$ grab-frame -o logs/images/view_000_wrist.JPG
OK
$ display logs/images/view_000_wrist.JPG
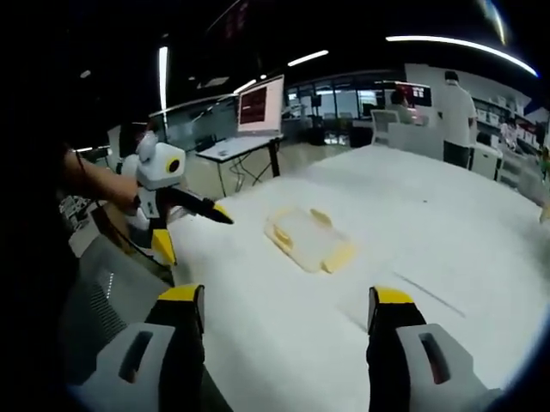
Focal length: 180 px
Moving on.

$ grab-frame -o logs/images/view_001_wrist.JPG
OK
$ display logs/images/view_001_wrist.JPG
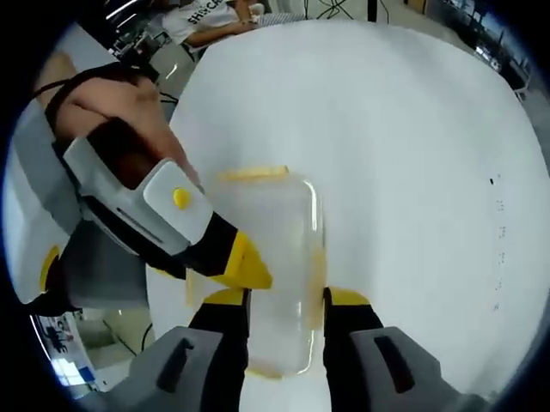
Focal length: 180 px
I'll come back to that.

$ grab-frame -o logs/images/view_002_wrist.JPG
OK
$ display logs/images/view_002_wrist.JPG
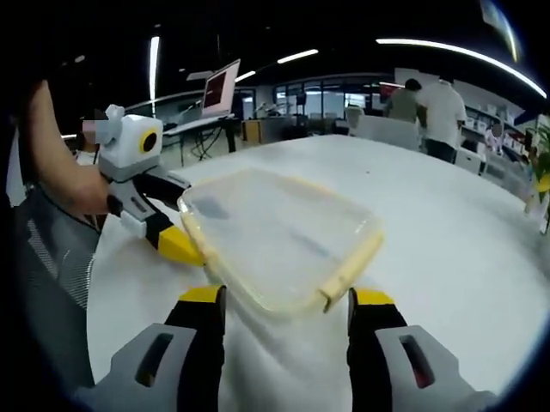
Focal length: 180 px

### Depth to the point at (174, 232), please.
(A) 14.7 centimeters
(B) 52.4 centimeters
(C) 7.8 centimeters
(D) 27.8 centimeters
(A)

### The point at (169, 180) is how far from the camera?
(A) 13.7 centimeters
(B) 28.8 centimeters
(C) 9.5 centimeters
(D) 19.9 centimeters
(D)

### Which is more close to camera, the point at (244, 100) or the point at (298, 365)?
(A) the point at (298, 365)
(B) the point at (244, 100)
(A)

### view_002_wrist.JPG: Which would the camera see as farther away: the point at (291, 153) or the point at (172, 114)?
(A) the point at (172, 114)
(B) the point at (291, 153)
(A)

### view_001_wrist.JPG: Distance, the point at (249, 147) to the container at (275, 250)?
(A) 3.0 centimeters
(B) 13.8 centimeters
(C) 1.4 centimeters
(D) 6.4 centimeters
(B)

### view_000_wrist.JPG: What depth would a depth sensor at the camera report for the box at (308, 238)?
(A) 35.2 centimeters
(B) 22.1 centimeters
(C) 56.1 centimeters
(A)

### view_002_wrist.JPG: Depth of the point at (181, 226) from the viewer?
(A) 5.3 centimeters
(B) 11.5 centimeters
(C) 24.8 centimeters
(C)

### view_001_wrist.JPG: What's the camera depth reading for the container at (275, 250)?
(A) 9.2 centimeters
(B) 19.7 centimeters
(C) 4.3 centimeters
(B)

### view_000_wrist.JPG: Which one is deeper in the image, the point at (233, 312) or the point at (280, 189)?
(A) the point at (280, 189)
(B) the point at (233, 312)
(A)

